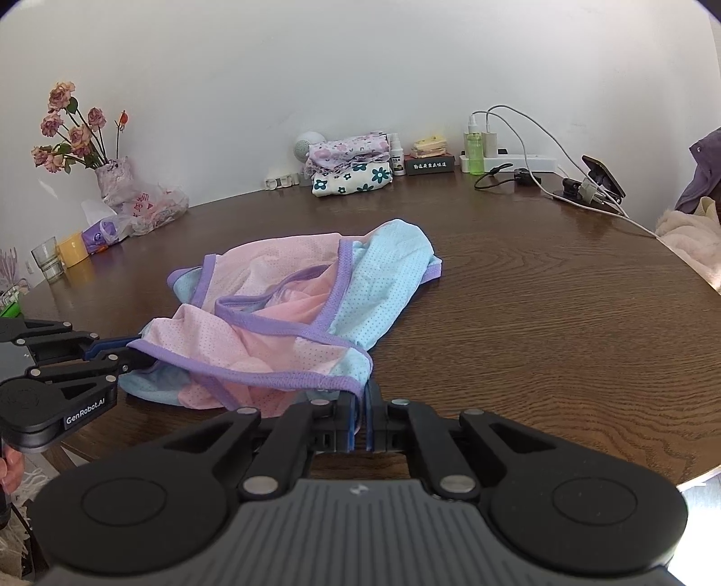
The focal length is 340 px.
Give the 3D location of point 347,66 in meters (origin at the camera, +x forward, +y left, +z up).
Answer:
(0.660, 0.033, 0.572)

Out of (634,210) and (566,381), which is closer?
(566,381)

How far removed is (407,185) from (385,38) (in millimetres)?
405

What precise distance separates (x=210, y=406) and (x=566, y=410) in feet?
0.641

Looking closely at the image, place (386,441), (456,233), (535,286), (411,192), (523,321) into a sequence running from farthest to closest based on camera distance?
(411,192), (456,233), (535,286), (523,321), (386,441)

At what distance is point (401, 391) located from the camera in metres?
0.186

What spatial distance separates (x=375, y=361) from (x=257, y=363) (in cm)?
7.4

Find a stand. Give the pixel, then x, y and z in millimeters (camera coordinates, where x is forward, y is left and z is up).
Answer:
[602,180], at (407, -383, 198)

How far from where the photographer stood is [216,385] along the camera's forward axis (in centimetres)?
16.6

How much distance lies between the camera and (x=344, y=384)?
12.8cm

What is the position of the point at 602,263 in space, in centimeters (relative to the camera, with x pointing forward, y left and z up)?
(26.5, -23.5, 4.1)

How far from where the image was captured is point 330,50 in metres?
0.641

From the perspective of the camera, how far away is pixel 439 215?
43.0 centimetres

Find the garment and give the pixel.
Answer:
(289,316)

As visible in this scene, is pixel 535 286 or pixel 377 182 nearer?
pixel 535 286

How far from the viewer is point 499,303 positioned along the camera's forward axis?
0.790 ft

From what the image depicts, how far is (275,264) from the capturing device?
294mm

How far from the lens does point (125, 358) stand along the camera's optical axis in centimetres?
18.7

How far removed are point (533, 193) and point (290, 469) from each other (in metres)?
0.557
